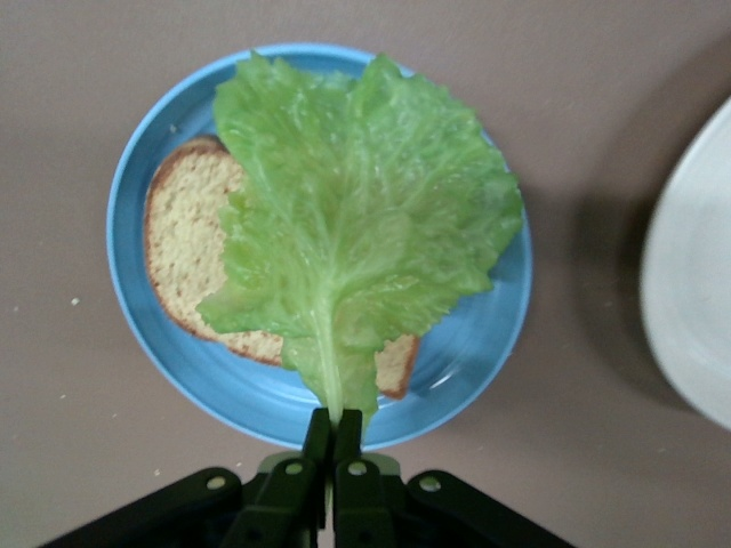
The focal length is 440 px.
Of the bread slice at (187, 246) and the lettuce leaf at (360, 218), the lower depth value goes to the lettuce leaf.
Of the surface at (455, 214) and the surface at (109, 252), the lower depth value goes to the surface at (455, 214).
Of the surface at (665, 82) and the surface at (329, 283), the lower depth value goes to the surface at (329, 283).
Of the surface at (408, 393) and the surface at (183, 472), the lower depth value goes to the surface at (408, 393).
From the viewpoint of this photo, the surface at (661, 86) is 7 in away.
